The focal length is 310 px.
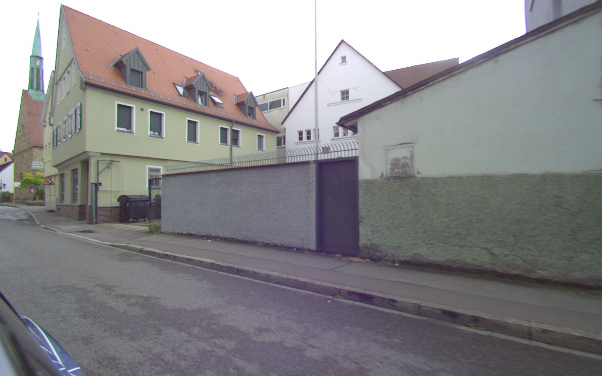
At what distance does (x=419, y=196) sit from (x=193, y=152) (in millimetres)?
17540

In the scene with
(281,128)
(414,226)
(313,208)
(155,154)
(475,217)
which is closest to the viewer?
(475,217)

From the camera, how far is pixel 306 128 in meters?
29.0

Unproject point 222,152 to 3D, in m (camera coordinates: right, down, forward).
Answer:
(-5.35, -2.41, 22.57)

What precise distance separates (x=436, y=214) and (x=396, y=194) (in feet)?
2.69

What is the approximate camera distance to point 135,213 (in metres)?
16.5

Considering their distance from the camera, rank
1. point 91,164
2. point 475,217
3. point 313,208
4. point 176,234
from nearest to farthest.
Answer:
point 475,217, point 313,208, point 176,234, point 91,164

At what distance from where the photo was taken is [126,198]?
1618 centimetres

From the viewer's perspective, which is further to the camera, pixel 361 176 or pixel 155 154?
pixel 155 154

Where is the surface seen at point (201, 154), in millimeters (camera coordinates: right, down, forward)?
(-6411, -2161, 21148)

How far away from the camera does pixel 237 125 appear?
937 inches

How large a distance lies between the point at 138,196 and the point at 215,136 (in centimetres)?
708

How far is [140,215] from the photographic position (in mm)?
16640

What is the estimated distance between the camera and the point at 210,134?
2174 cm

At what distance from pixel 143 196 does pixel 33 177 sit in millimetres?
40550

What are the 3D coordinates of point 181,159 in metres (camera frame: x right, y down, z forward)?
(-7.33, -1.71, 19.88)

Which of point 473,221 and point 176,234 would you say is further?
point 176,234

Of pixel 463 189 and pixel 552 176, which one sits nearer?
pixel 552 176

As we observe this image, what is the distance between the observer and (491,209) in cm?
508

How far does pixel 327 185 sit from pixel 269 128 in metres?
20.4

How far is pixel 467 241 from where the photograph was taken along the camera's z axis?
528 centimetres

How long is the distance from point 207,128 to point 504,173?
1949 cm

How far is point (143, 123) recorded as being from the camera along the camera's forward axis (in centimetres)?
1794
